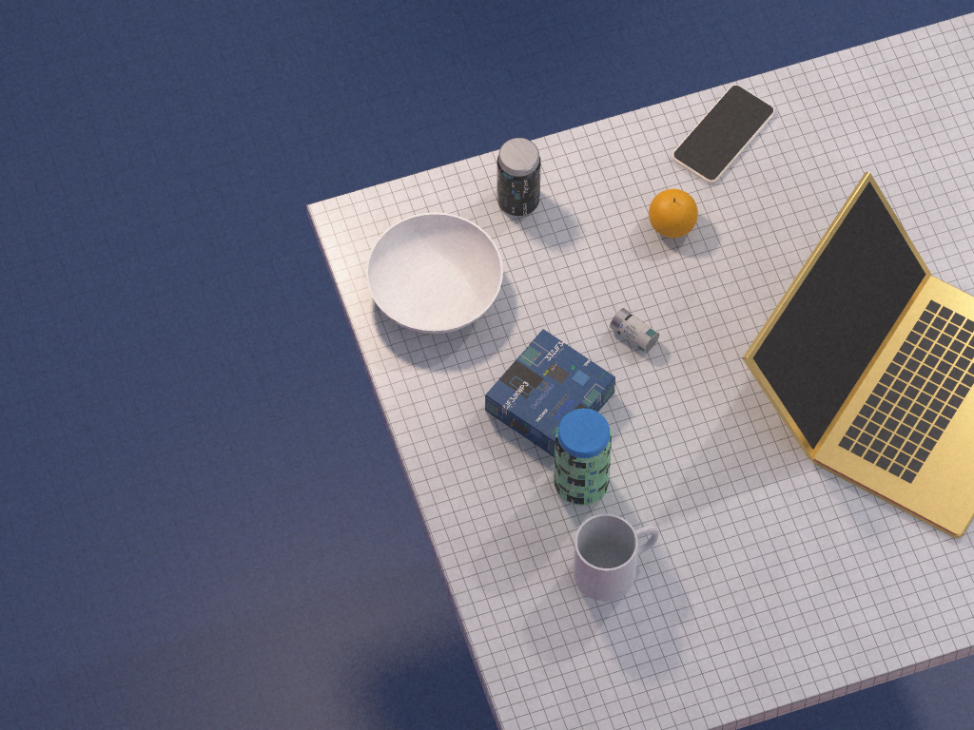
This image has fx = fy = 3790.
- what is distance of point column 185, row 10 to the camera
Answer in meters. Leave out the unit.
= 6.47
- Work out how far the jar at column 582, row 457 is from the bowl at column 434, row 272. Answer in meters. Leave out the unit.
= 0.43
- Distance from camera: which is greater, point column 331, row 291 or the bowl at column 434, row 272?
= point column 331, row 291
